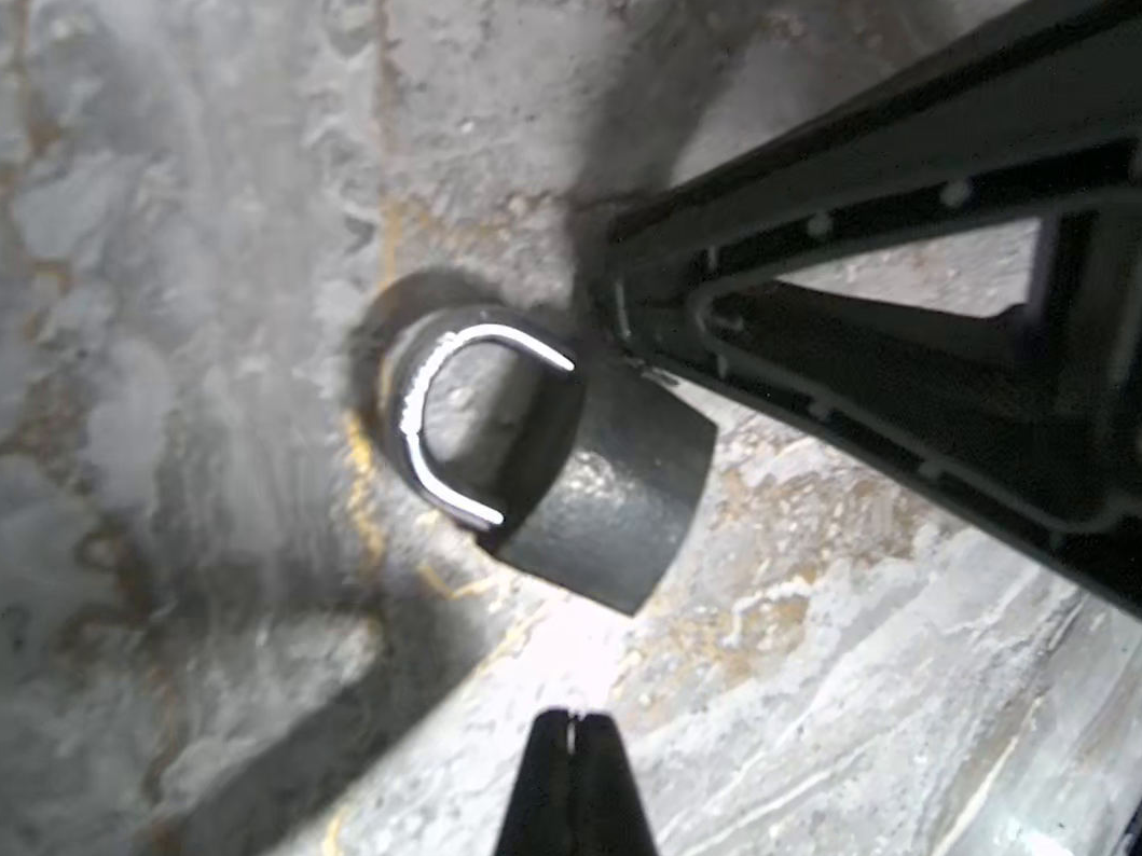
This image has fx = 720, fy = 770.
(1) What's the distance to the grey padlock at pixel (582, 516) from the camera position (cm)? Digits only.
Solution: 9.9
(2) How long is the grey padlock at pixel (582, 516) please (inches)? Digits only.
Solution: 1.9
